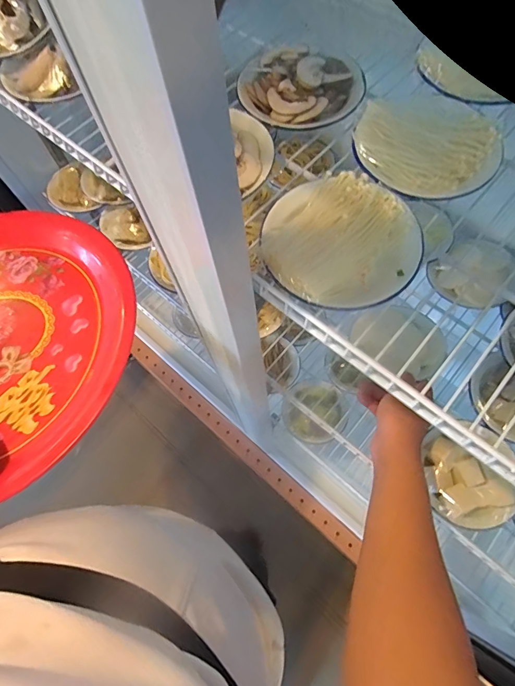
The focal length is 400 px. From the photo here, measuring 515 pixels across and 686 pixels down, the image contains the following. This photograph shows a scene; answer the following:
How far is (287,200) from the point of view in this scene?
366 mm

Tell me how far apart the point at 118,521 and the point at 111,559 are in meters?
0.05

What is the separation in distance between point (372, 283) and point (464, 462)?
31.4cm

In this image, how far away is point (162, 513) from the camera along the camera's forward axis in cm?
53.0

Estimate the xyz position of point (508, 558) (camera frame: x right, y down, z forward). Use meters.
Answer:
(0.454, 0.390, 0.720)

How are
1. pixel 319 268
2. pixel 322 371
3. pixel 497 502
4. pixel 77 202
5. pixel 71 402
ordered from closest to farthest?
pixel 319 268 < pixel 71 402 < pixel 497 502 < pixel 77 202 < pixel 322 371

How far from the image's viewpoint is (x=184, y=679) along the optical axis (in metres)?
0.25

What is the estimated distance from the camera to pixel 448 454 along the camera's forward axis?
51.5 centimetres

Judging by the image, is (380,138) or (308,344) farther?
(308,344)

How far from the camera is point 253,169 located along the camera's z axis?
38.4 centimetres

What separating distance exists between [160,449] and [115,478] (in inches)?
6.94

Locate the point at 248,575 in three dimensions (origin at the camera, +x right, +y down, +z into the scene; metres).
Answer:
(-0.011, 0.298, 0.509)

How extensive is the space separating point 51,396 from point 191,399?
313mm

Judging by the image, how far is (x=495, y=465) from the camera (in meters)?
0.45

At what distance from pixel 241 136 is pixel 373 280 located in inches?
7.84

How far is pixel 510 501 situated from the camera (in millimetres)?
486

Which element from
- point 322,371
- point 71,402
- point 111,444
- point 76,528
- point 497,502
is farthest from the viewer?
point 111,444

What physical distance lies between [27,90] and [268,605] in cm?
67.1

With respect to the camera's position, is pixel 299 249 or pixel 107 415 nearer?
pixel 299 249

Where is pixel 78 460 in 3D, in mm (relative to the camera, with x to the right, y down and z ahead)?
(-613, 404, 1364)

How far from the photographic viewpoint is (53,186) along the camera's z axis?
0.74 m

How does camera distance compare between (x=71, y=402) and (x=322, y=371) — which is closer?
(x=71, y=402)

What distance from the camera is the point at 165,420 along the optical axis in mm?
1436
